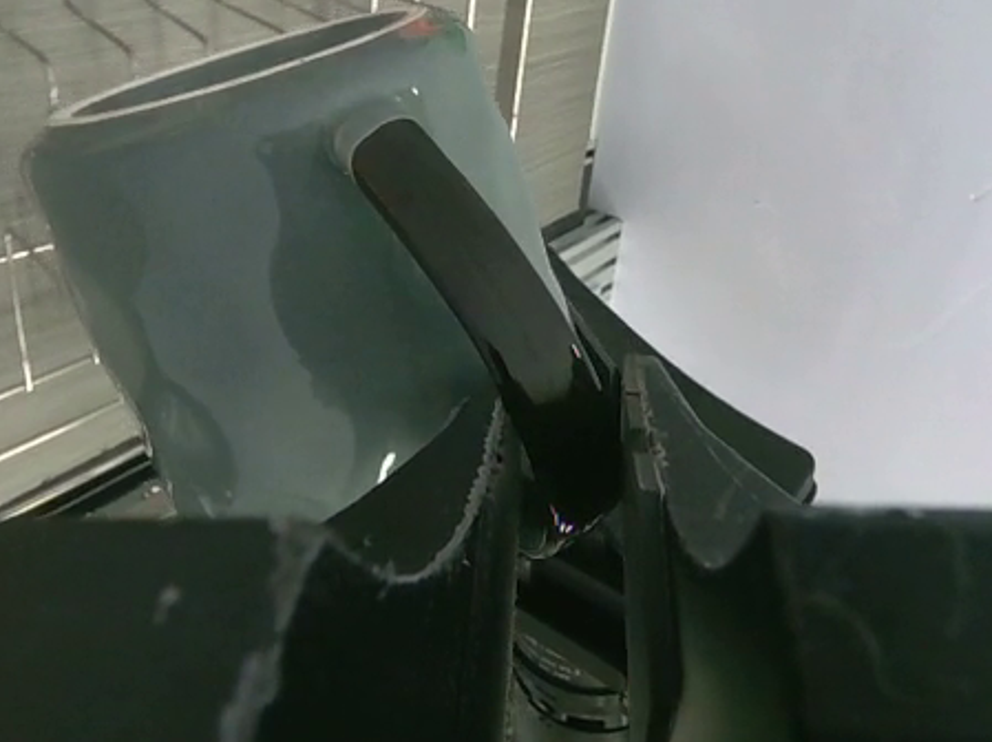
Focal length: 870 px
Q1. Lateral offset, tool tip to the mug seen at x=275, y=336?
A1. left 4.9 cm

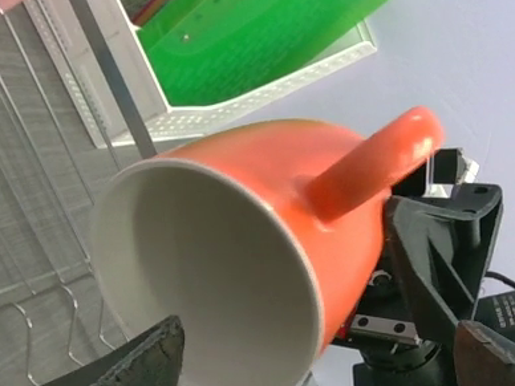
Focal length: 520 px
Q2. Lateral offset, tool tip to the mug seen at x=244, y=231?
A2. left 2.4 cm

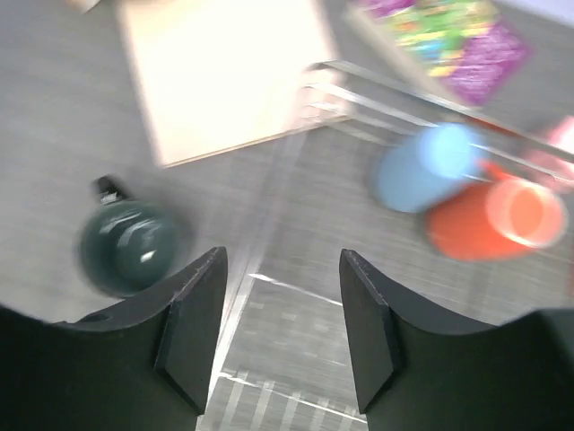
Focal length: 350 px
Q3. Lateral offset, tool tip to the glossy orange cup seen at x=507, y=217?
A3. right 19.1 cm

